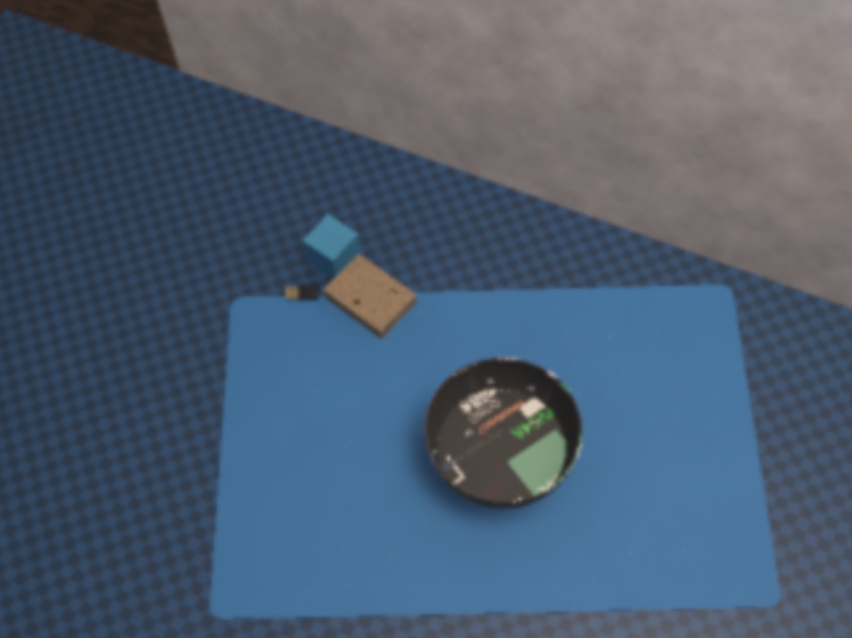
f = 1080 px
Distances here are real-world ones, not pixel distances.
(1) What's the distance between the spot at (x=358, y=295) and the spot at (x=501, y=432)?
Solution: 18.8 centimeters
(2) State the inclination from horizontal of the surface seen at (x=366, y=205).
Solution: 0 deg
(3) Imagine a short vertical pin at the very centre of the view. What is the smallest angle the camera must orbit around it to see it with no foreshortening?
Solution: 60 deg
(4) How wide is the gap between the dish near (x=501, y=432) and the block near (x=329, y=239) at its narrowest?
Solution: 16.6 centimeters
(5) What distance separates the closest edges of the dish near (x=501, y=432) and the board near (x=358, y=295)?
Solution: 9.0 centimeters
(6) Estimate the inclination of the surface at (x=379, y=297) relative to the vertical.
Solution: 89 deg
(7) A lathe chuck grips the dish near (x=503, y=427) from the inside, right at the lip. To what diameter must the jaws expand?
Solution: 13.1 centimeters
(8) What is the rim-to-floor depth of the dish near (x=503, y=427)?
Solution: 4.1 centimeters
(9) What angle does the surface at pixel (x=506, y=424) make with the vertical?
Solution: 90 deg
